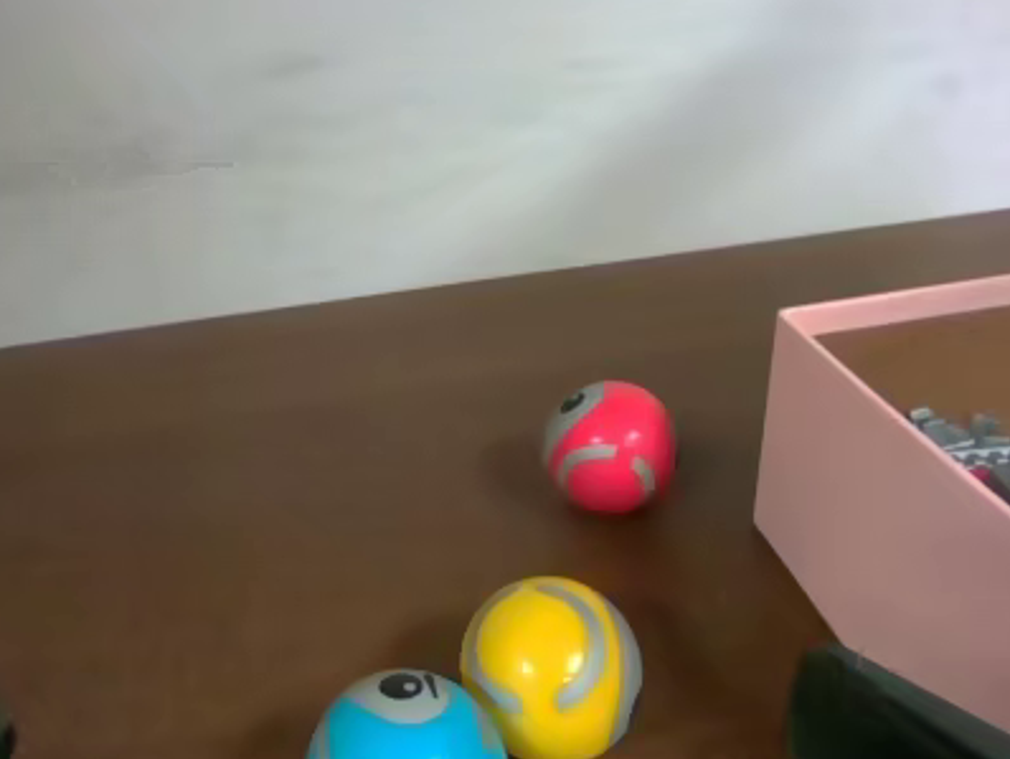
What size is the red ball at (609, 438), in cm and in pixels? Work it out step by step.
Physical size ≈ 5.6 cm
Opposite edges: (609, 382), (609, 511)
Size in pixels = 511 - 382 = 129 px
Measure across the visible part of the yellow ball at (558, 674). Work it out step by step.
Physical size ≈ 5.7 cm
Opposite edges: (501, 589), (608, 747)
Size in pixels = √((608 - 501)² + (747 - 589)²) = 191 px
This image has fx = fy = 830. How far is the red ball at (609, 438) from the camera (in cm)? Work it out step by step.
Depth = focal length · physical size / size in pixels = 830 · 5.6 / 129 = 36.0 cm
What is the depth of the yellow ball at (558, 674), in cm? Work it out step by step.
Depth = focal length · physical size / size in pixels = 830 · 5.7 / 191 = 24.8 cm
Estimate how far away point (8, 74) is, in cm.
53.9
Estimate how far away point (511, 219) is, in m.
0.60
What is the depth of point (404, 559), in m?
0.37
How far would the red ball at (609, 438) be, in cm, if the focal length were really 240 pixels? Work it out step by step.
Depth = focal length · physical size / size in pixels = 240 · 5.6 / 129 = 10.4 cm
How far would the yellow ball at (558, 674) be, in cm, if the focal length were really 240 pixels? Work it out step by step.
Depth = focal length · physical size / size in pixels = 240 · 5.7 / 191 = 7.2 cm
